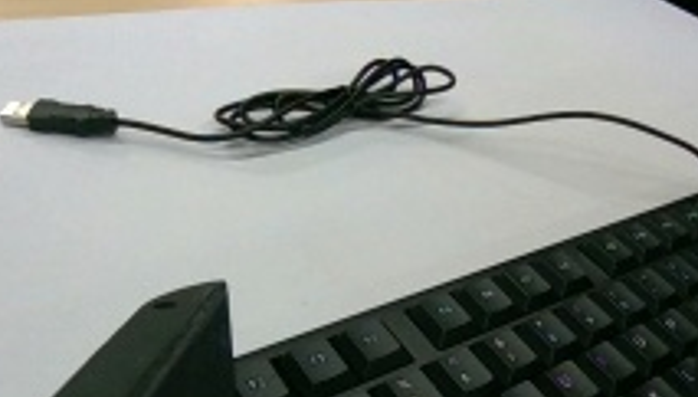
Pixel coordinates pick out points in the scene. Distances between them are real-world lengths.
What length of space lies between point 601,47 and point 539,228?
0.26 meters

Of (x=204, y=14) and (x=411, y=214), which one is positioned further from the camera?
(x=204, y=14)

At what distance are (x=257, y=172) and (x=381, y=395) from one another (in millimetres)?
145

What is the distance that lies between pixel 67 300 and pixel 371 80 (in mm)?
191

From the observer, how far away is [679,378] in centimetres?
21.7

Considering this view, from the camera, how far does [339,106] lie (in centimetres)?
35.0

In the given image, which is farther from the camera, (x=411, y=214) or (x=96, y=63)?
(x=96, y=63)

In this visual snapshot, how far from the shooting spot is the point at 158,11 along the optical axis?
441 millimetres

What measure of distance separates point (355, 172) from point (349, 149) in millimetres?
19

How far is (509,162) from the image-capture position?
1.174 ft

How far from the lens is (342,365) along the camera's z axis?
0.20 meters

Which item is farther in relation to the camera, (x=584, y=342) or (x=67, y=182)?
(x=67, y=182)

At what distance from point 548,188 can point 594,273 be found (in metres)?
0.09

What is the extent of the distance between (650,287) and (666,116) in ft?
0.72

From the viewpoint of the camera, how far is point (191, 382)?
8.7 centimetres

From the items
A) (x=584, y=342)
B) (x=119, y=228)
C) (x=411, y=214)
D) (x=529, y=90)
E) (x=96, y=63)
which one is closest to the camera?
(x=584, y=342)

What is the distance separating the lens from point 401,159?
1.127 feet

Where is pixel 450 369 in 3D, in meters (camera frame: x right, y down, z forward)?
(0.030, 0.050, 0.205)

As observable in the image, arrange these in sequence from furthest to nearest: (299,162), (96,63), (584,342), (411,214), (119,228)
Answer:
(96,63), (299,162), (411,214), (119,228), (584,342)

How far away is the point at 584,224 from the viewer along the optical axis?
32.1 cm

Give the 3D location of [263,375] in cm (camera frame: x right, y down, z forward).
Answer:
(-2.3, 4.8, 19.3)

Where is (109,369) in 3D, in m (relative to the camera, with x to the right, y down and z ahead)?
(-0.026, 0.019, 0.079)

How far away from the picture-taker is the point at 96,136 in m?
0.32
